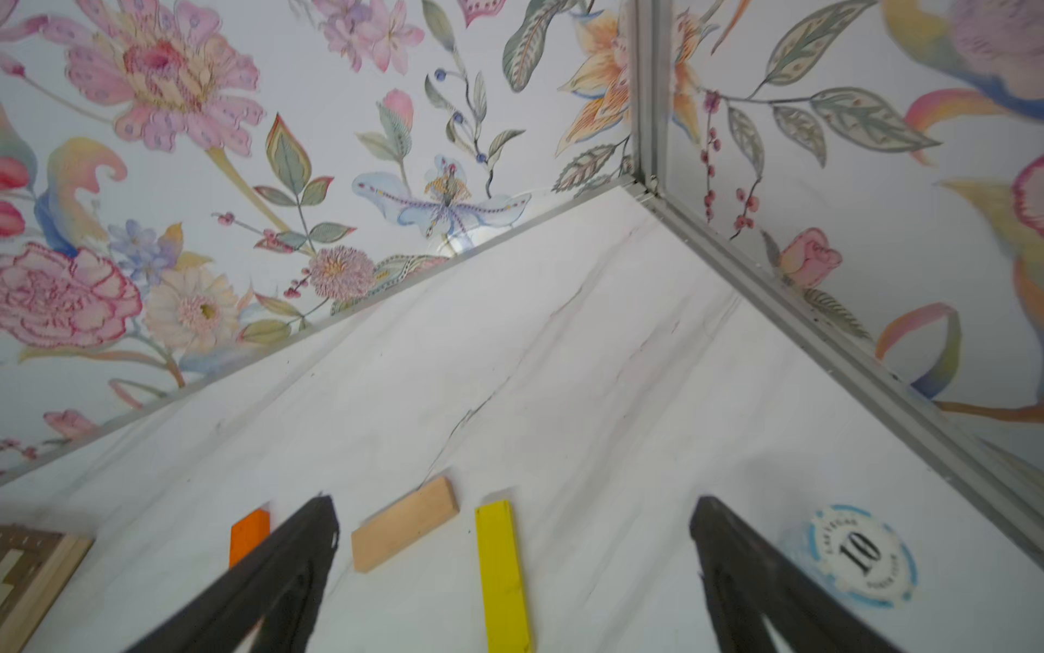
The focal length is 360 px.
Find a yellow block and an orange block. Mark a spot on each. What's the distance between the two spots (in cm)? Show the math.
Yellow block: at (502, 524), depth ≈ 28.5 cm
Orange block: at (252, 529), depth ≈ 33.7 cm
Difference in the image plane ≈ 23.5 cm
Depth difference = 33.7 − 28.5 = 5.2 cm
Distance = √(difference in the image plane² + depth difference²) = √(23.5² + 5.2²) = 24.1 cm
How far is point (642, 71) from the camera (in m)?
0.45
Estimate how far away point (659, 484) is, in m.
0.28
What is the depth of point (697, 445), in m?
0.28
